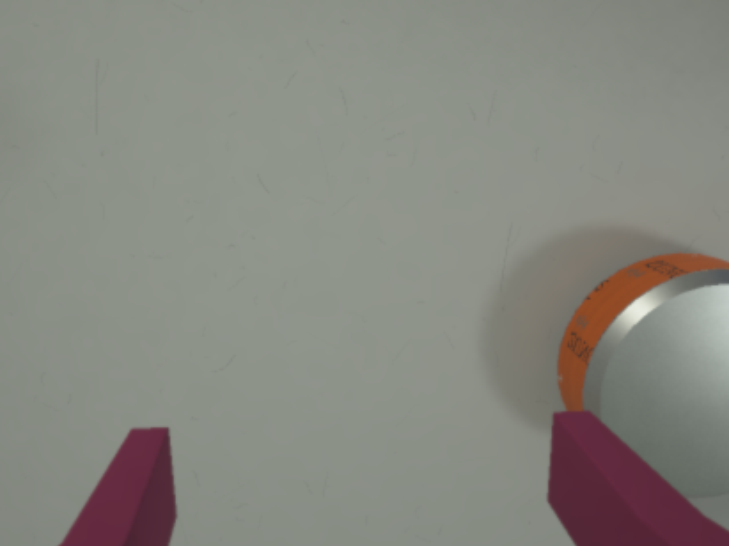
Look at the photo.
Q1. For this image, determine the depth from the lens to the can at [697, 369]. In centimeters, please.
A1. I'd say 24.2 centimeters.

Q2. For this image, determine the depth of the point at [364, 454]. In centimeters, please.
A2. I'd say 27.9 centimeters.

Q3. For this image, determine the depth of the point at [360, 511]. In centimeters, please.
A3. I'd say 28.5 centimeters.

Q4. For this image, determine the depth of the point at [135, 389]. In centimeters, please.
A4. I'd say 26.6 centimeters.

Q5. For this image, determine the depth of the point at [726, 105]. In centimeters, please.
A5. I'd say 25.7 centimeters.

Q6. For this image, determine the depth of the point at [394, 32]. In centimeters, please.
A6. I'd say 24.2 centimeters.

